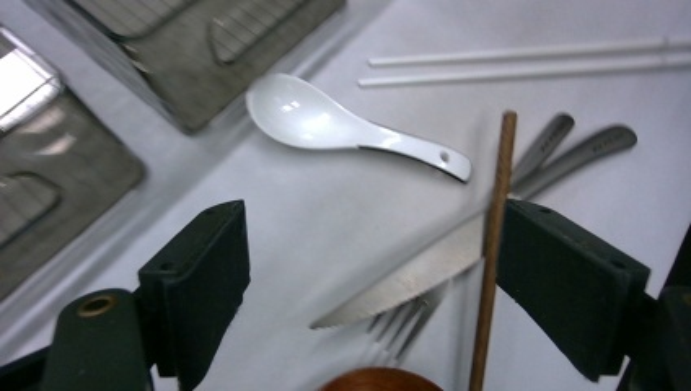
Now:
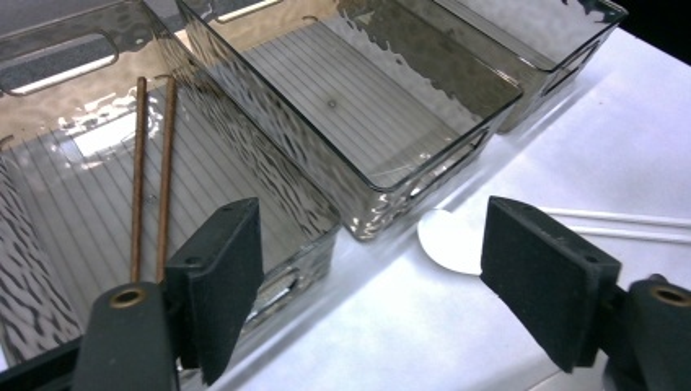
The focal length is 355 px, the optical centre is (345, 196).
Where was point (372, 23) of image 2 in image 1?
out of view
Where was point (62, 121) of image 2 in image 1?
out of view
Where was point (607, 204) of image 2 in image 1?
[508, 40]
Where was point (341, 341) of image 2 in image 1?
hidden
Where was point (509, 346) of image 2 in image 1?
[381, 226]
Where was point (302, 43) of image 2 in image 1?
out of view
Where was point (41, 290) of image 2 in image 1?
out of view
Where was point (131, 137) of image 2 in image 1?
out of view
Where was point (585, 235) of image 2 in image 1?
[481, 82]
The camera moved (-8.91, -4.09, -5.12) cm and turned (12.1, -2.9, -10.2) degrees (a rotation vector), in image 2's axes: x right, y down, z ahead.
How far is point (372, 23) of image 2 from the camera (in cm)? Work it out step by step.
In image 1: out of view, so can't triangulate
Estimated depth ≈ 35.4 cm
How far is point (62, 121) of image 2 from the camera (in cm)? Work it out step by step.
In image 1: out of view, so can't triangulate
Estimated depth ≈ 30.1 cm
